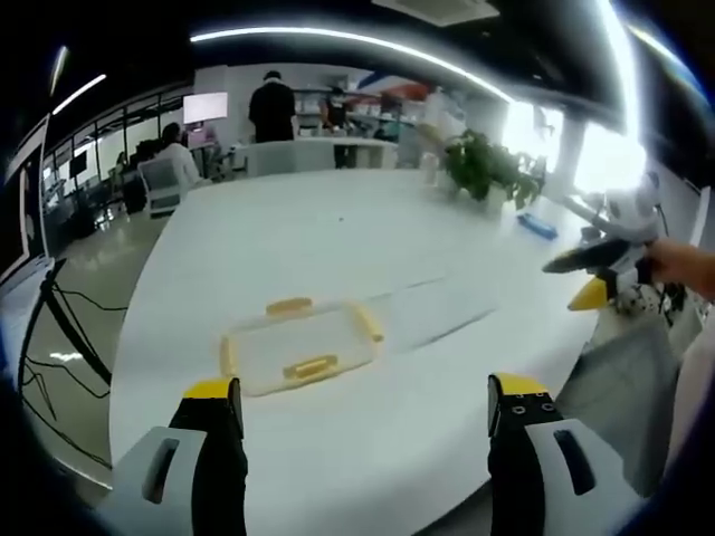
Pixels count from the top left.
Using depth, how far is the green plant at (483, 165) from the big white table at (358, 246)?
22.2 inches

How distant is the surface at (353, 132) from the surface at (235, 176)?
104.7 inches

Please tell me the depth of the green plant at (483, 165) as seen from the camera.
27.3 inches

Q: distance between the surface at (559, 265) and the surface at (232, 275)?
20.5 inches

